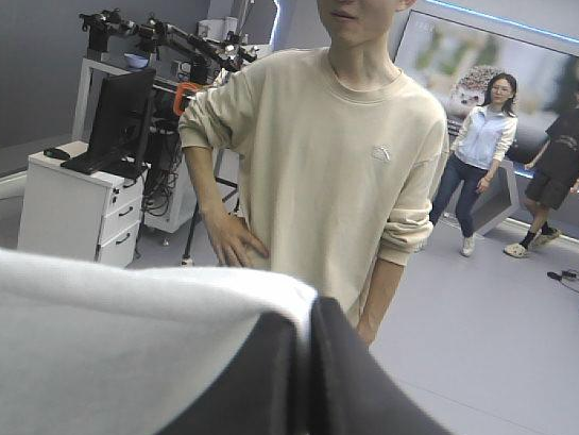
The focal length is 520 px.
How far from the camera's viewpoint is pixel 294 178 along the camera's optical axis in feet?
3.531

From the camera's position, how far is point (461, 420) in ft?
7.944

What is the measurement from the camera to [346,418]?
7.3cm

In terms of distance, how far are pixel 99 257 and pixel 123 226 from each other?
0.700ft

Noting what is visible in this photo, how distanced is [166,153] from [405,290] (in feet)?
5.911

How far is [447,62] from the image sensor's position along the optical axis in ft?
18.277

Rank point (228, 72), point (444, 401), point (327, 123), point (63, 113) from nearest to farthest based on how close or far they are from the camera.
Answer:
point (327, 123) < point (444, 401) < point (228, 72) < point (63, 113)

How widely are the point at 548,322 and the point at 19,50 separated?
3967mm

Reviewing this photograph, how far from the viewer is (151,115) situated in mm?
2572

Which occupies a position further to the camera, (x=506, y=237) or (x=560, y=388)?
(x=506, y=237)

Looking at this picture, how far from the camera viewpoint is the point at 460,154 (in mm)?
4656

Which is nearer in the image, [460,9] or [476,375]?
[476,375]

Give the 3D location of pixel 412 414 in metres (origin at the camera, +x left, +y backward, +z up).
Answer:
(-0.017, -0.075, -0.028)

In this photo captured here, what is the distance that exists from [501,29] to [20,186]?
15.540 feet

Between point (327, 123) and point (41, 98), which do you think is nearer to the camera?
point (327, 123)

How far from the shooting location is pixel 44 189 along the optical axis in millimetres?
2381

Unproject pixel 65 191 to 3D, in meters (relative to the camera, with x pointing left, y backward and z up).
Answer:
(0.998, -2.363, 0.115)

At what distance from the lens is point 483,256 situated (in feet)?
15.312

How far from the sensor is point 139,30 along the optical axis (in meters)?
3.148

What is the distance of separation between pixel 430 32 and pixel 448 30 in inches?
7.27

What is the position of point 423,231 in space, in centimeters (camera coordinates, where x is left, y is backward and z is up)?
(-28.7, -112.4, -2.9)

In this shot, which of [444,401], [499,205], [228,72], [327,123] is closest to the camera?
[327,123]

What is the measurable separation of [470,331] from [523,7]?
3.732 meters
